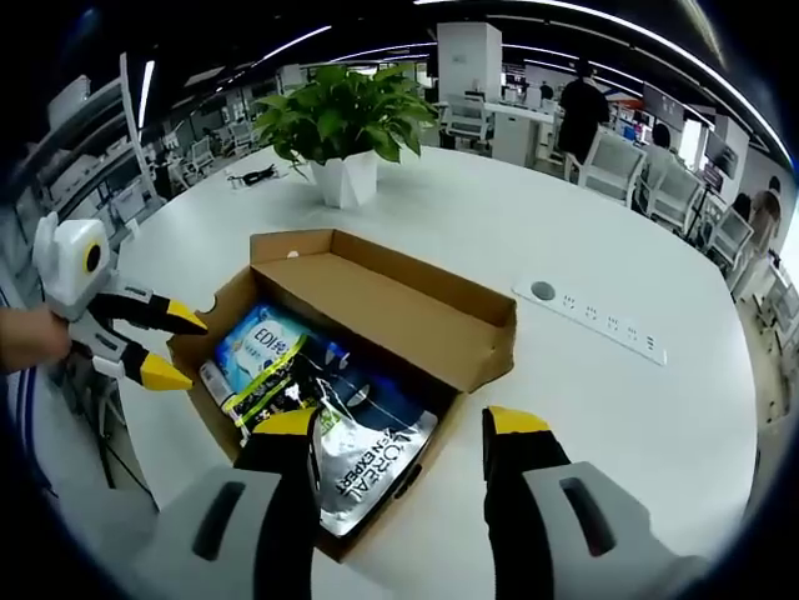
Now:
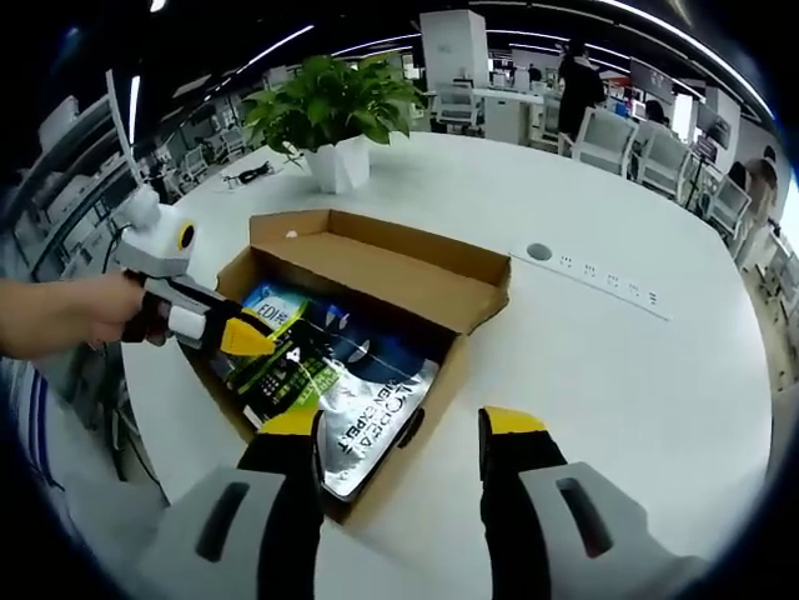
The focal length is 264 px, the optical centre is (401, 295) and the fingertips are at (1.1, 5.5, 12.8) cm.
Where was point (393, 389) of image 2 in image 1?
[392, 437]
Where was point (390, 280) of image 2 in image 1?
[392, 320]
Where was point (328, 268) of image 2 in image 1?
[329, 303]
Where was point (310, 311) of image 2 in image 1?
[309, 346]
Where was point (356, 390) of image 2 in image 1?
[354, 436]
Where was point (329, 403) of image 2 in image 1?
[328, 445]
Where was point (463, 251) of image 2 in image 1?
[468, 290]
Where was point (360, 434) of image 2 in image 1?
[357, 479]
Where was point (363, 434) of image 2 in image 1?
[361, 479]
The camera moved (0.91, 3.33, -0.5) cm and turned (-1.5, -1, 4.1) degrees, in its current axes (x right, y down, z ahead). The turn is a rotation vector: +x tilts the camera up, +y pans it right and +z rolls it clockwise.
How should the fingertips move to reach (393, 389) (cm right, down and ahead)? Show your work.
Same point in image 1: (392, 437)
Lens distortion: too large to triangulate
Depth ≈ 18.4 cm
Right of the camera ≈ -0.5 cm
Down from the camera ≈ 6.9 cm
From the fingertips = (right, down, depth) - fingertips = (-0.5, 6.9, 18.4) - (1.1, 5.5, 12.8) = (-1.6, 1.4, 5.6) cm
Is that point where the fingertips would close? no
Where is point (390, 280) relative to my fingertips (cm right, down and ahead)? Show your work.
Same point in image 1: (392, 320)
Lens distortion: small
With the camera's turn undone = (392, 320) rotated by (1.5, 1, -4.1) degrees = (398, 313)
Parallax in y = 313 - 280 = 33 px
Pixels from centre = 313 - 295 = 18 px
Depth = (focal length × move down - pixels from centre × move ahead) / parallax = (264 × 3.33 - 18 × (-0.5)) / 33 = (879.12 - (-9)) / 33 = 888.12 / 33 = 26.9 cm
Right of the camera = (x - centre x) × depth / focal length = (390 - 401) × 26.9 / 264 = -1.1 cm
Down from the camera = (y - centre y) × depth / focal length = (280 - 295) × 26.9 / 264 = -1.5 cm
From the fingertips = (right, down, depth) - fingertips = (-1.1, -1.5, 26.9) - (1.1, 5.5, 12.8) = (-2.2, -7.0, 14.1) cm
Is that point where the fingertips would close? no
